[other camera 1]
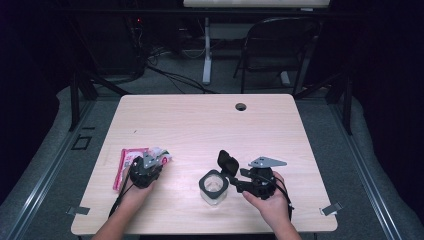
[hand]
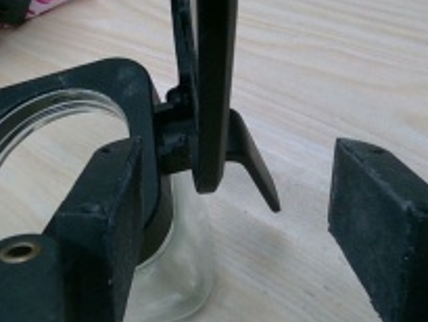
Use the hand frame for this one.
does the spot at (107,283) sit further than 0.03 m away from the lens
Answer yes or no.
Yes
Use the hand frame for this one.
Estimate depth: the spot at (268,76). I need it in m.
Close to 0.248 m.
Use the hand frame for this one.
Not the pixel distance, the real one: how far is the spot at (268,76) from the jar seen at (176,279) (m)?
Estimated: 0.119 m.
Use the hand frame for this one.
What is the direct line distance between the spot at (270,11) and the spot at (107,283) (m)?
It's about 0.237 m.
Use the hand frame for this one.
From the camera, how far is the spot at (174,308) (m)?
Maybe 0.191 m.
